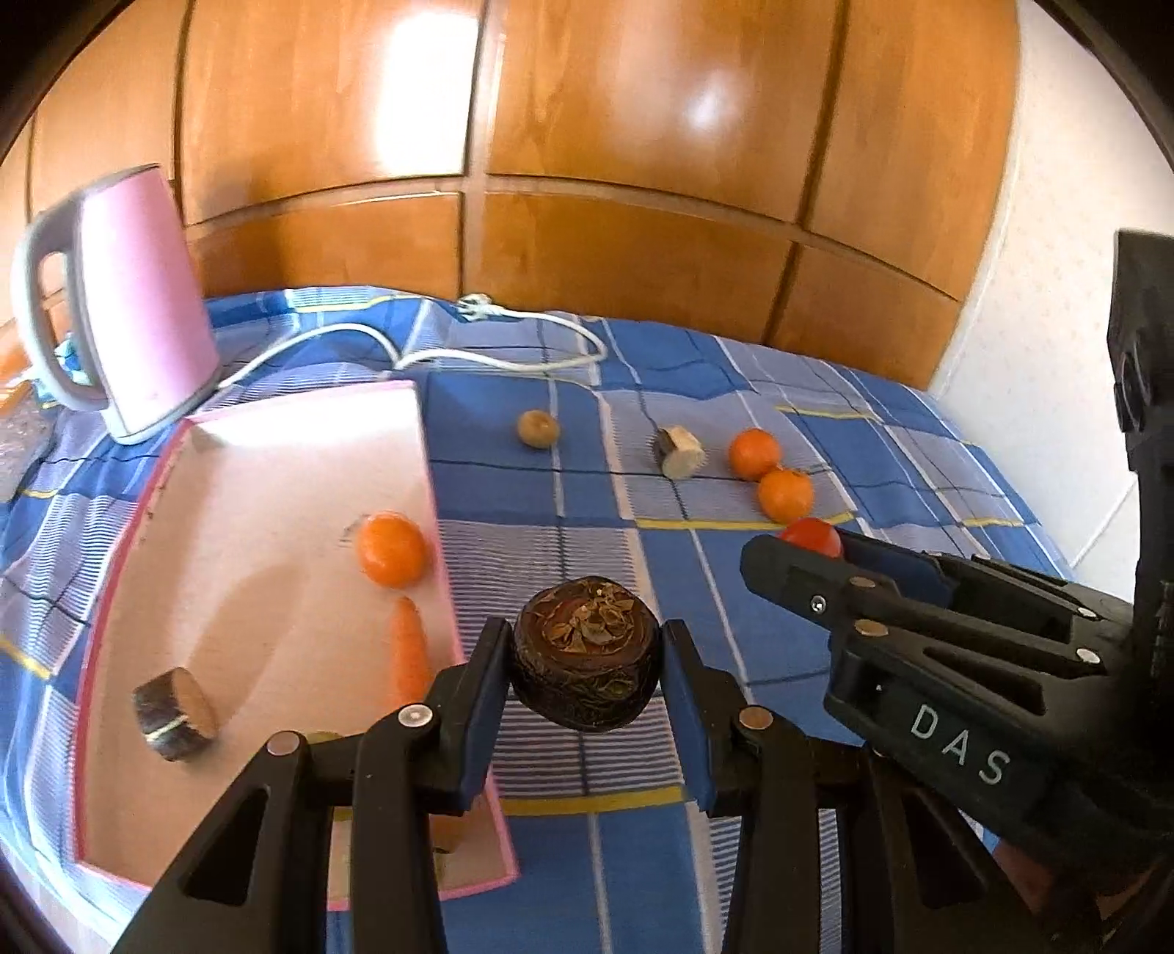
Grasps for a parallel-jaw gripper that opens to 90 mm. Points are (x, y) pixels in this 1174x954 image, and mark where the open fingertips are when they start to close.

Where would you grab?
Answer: [[508, 437], [562, 421]]

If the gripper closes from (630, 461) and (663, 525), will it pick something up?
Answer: No

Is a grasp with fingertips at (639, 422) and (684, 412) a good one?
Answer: No

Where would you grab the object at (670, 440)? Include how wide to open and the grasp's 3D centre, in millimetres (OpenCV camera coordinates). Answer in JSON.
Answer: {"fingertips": [[636, 442], [716, 469]], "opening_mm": 58, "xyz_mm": [63, -38, 299]}

